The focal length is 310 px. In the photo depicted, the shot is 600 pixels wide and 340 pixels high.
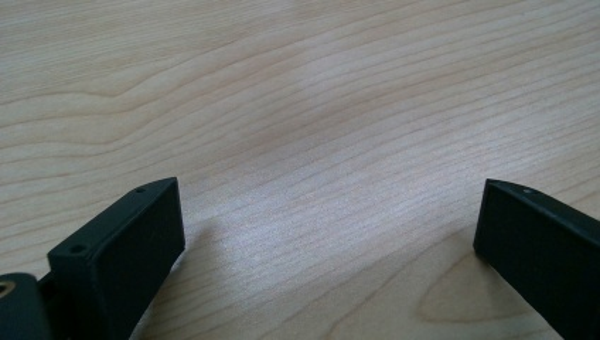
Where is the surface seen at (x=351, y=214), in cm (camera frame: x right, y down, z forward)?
(1.7, 1.5, 10.3)

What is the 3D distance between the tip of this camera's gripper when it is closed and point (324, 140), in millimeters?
19

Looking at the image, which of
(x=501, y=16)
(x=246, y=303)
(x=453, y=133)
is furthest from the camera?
(x=501, y=16)

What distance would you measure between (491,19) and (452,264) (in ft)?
0.396

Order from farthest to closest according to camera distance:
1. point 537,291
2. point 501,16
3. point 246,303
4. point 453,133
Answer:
point 501,16, point 453,133, point 246,303, point 537,291

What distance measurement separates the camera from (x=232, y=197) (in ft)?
0.355

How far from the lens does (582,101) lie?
120 millimetres

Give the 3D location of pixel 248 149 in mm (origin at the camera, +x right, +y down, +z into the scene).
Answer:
(-20, -8, 117)

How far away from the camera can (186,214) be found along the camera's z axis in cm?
10.6

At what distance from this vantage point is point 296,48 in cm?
14.1

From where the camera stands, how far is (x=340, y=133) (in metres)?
0.118

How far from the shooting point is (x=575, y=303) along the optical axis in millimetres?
62

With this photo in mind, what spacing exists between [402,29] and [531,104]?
0.063 m

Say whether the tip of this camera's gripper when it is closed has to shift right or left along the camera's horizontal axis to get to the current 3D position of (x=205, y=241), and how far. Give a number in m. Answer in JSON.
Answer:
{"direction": "left", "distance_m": 0.041}

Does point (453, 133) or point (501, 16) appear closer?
point (453, 133)

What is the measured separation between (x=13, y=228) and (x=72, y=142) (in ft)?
0.120

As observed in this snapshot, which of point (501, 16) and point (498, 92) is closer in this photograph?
point (498, 92)

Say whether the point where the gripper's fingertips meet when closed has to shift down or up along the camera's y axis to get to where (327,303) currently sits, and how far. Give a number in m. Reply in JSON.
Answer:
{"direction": "down", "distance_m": 0.032}

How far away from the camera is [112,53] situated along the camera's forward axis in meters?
0.145

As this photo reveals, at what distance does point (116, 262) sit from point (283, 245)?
0.049 meters

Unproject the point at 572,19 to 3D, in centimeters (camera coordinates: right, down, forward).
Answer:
(12.6, -7.0, 14.1)

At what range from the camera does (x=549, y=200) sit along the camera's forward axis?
7.1 centimetres

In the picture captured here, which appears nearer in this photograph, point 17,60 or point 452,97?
point 452,97

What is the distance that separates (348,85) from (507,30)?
0.081 meters

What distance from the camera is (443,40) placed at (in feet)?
0.456

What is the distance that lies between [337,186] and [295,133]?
2.7cm

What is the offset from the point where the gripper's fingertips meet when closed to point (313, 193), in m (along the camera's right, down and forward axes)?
(-0.005, 0.001, -0.006)
